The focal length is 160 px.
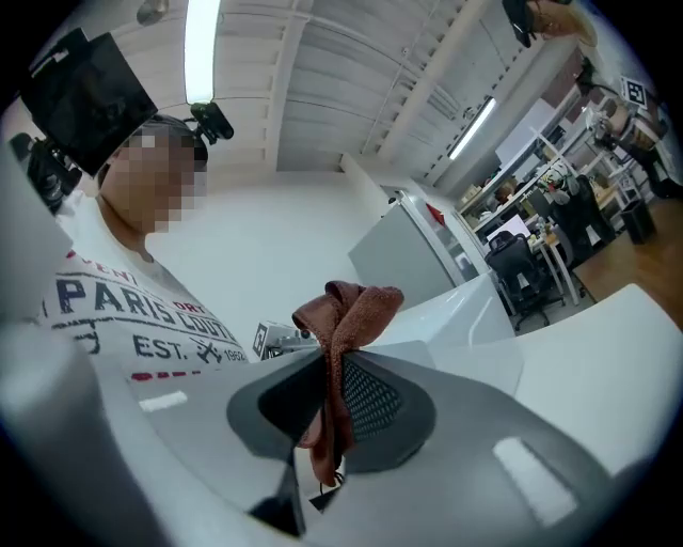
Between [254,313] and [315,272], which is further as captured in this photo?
[315,272]

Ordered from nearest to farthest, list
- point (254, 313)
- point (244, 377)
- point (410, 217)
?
point (244, 377), point (410, 217), point (254, 313)

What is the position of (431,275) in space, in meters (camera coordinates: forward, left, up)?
(0.705, -0.440, -0.025)

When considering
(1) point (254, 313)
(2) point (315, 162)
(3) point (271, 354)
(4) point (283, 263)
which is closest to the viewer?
(3) point (271, 354)

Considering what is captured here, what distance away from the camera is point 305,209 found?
141.1cm

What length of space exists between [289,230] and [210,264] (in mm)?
637

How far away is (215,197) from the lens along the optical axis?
3.847 ft

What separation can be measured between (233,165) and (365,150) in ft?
5.584

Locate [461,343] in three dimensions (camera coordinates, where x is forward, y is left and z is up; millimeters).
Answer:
(180, -169, -102)

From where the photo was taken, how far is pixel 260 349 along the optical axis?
244mm

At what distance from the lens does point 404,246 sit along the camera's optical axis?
0.796m

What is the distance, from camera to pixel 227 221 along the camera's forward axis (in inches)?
43.53

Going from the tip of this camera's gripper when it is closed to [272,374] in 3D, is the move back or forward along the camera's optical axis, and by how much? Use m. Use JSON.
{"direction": "back", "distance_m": 0.039}

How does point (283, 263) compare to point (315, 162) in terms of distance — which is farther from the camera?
point (315, 162)

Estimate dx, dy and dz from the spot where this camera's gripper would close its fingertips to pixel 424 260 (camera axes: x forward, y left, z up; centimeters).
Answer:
(61.8, -41.8, 10.0)

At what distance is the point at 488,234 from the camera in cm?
239.6

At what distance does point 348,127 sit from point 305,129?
0.522 meters

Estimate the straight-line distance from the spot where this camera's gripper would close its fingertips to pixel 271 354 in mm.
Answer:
187

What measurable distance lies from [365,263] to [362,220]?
2.369 feet

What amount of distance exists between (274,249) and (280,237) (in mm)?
115

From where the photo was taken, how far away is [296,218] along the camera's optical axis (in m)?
1.327

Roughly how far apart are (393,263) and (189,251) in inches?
53.75

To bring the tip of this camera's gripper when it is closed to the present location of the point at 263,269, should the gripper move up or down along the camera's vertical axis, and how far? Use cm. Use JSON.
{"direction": "up", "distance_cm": 5.4}

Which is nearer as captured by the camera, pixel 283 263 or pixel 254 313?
pixel 254 313

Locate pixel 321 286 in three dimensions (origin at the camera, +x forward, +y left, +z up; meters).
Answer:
(1.103, 0.120, -0.117)

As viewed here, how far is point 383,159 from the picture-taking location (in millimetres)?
2033

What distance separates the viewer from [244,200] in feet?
4.123
